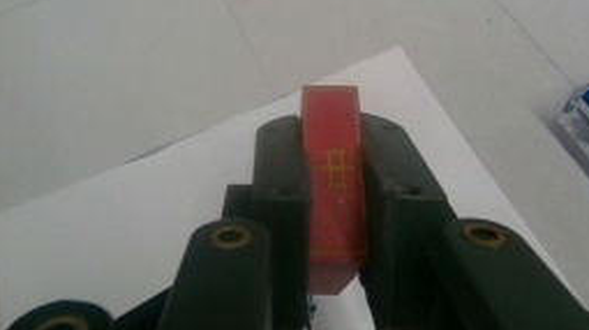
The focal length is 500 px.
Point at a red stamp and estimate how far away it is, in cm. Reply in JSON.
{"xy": [333, 188], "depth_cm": 9.0}
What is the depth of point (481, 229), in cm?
7.2
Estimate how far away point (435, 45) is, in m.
0.180
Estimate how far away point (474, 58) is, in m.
0.175
